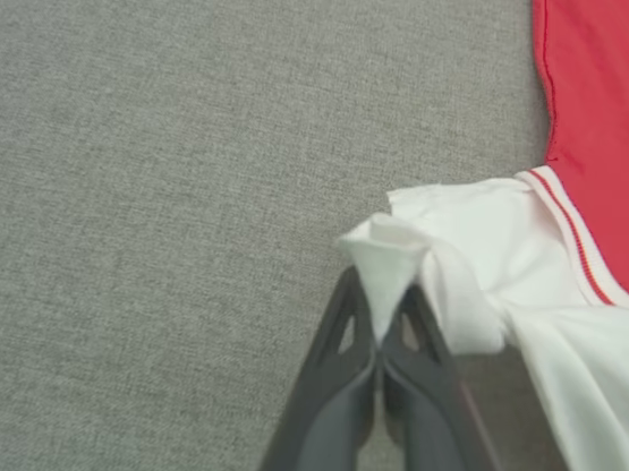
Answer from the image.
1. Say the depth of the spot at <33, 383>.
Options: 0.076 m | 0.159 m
0.159 m
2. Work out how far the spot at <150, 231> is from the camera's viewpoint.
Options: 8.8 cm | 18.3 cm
18.3 cm
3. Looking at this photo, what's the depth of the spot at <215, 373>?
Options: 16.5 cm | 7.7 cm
16.5 cm
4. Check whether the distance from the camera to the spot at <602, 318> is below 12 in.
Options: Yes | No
Yes
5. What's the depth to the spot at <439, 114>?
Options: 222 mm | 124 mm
222 mm
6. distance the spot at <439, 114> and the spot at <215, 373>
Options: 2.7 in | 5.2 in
5.2 in
